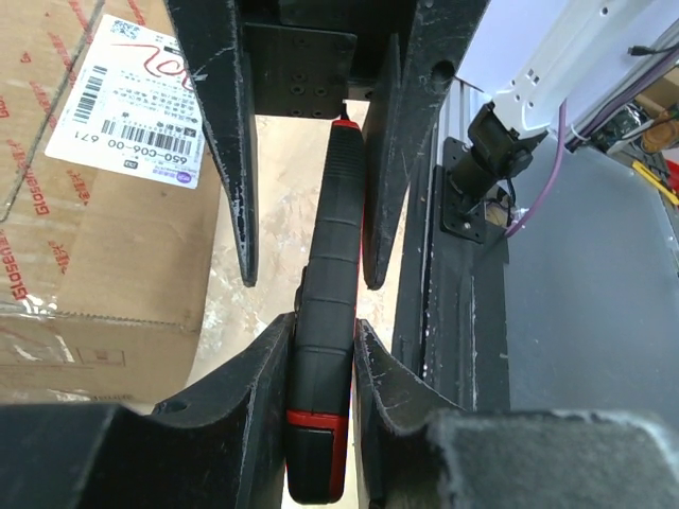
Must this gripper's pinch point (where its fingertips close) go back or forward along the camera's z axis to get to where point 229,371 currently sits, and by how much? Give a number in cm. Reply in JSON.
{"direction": "back", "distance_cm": 5.6}

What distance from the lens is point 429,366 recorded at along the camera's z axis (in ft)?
1.49

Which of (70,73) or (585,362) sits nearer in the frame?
(70,73)

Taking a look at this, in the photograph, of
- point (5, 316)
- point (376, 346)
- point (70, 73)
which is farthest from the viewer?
point (70, 73)

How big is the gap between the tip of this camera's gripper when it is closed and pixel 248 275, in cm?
3.3

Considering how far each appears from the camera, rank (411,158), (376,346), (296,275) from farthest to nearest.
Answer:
1. (296,275)
2. (411,158)
3. (376,346)

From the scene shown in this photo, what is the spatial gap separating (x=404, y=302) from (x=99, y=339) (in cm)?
34.9

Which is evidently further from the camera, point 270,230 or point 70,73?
point 270,230

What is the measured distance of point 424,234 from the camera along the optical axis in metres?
0.56

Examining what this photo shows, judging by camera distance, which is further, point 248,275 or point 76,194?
point 76,194

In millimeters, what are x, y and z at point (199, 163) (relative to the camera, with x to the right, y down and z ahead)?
(-87, -56, 244)

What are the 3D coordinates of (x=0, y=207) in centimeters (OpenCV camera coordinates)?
(-15.6, -2.3, 18.5)

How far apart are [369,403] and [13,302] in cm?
17.0

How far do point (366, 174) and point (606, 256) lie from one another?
0.69 meters

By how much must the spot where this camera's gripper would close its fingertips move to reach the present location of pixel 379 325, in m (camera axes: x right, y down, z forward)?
(0.045, 0.050, 0.313)

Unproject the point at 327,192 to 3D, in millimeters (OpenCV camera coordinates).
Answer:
(-7, -23, 143)

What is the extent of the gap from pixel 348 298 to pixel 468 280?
44.3 centimetres

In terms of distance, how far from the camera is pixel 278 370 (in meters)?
0.10

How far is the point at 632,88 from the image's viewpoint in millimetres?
733

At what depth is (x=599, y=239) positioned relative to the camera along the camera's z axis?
70.8 cm

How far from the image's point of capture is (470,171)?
58.1 centimetres

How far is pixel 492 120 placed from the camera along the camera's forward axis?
1.679ft

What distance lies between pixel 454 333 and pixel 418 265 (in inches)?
3.77

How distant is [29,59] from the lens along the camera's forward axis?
0.748 feet

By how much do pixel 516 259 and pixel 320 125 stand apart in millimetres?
340

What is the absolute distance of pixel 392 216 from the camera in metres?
0.15

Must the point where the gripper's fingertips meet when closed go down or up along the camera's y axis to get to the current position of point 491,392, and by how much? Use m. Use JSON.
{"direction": "down", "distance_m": 0.128}
